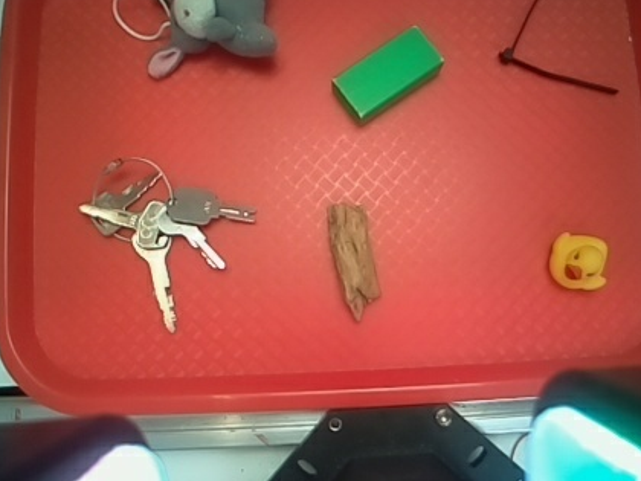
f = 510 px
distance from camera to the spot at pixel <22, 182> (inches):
11.9
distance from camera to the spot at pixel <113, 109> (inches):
12.3
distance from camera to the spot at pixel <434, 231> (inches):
11.6
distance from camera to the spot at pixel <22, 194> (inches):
11.8
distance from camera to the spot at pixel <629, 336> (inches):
11.1
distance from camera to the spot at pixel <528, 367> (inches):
10.9
